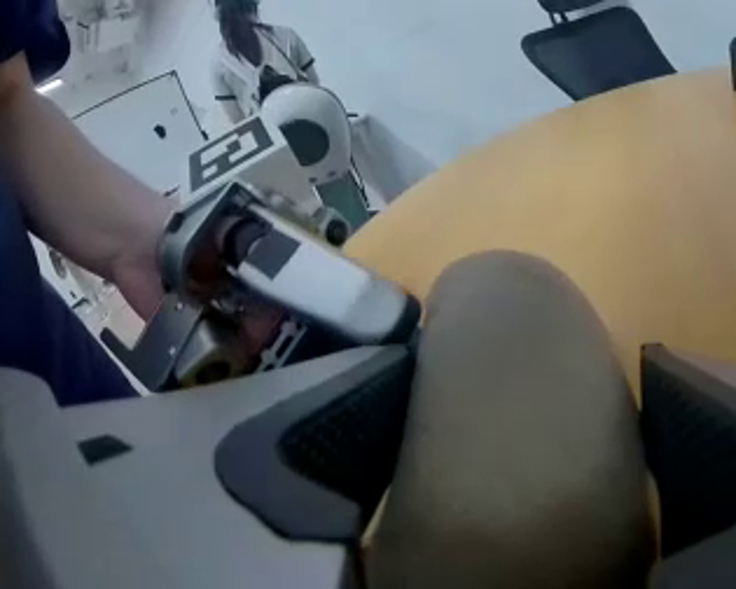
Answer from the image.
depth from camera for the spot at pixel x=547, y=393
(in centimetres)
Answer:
The spot at pixel x=547, y=393 appears at a camera distance of 7.6cm.
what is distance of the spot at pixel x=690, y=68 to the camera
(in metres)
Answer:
Relative to the camera, the spot at pixel x=690, y=68 sits at a depth of 0.664m.
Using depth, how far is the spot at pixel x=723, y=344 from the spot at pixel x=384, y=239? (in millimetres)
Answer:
The spot at pixel x=384, y=239 lies at a distance from the spot at pixel x=723, y=344 of about 375mm.
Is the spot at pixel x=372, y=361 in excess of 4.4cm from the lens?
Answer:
yes
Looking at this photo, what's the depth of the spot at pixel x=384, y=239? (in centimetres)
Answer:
The spot at pixel x=384, y=239 is at a depth of 45.1cm.
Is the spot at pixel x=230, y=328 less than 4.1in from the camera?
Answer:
no
